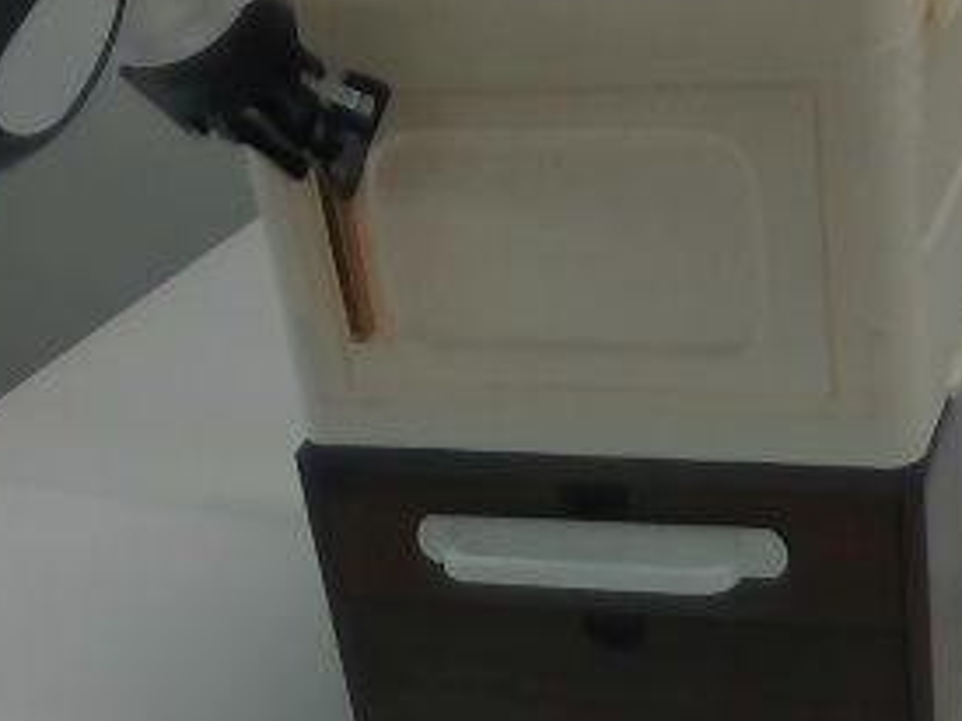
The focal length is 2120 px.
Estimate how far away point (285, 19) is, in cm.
91.8
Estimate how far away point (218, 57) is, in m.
0.892
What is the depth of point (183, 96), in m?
0.916
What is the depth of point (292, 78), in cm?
93.5
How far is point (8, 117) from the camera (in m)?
0.766
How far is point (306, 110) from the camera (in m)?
0.954
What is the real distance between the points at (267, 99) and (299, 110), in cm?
1.5
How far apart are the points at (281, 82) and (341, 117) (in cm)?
4.0
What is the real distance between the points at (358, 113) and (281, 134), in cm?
4.6
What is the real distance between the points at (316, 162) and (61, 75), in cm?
24.4
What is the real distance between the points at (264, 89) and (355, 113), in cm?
4.6
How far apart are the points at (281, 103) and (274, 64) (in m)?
0.035
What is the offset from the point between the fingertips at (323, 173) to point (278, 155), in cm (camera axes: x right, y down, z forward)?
-2.0, -0.4, -2.1
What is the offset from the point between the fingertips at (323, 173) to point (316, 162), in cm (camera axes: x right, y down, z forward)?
0.3, 0.7, -5.1
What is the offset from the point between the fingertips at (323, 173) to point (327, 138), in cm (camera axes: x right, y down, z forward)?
0.8, -0.4, -5.5
